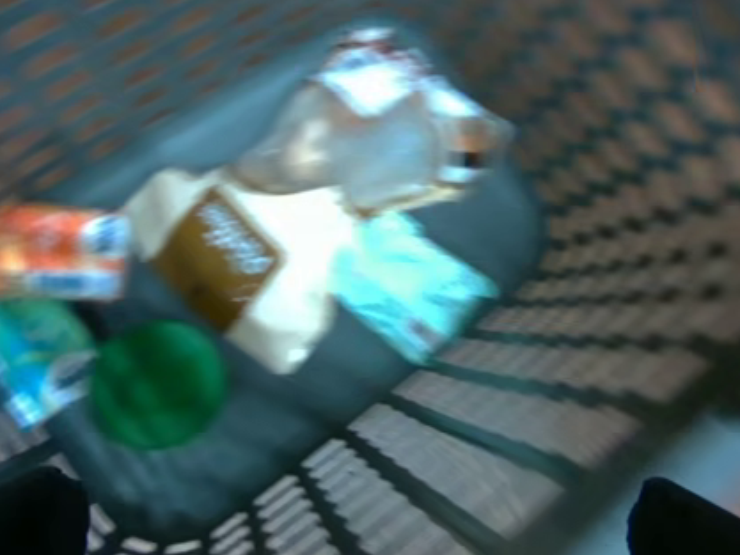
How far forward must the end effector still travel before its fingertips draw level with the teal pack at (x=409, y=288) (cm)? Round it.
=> 27 centimeters
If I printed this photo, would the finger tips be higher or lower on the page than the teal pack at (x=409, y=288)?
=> Lower
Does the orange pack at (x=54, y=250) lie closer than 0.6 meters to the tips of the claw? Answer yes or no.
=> Yes
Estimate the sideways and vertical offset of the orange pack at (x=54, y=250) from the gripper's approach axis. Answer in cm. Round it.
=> Left: 17 centimeters, down: 5 centimeters
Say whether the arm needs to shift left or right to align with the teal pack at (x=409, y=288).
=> Right
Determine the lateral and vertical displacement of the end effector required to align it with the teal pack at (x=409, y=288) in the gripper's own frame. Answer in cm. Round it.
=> Right: 4 centimeters, down: 9 centimeters
